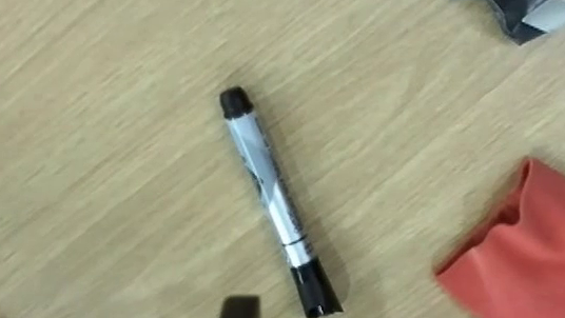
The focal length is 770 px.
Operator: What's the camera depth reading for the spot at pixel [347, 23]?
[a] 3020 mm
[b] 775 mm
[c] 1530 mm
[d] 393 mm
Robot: d
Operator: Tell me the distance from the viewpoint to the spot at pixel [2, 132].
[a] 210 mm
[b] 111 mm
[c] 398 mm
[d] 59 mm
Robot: c
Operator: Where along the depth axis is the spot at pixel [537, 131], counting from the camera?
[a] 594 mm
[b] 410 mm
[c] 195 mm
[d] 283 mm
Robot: b
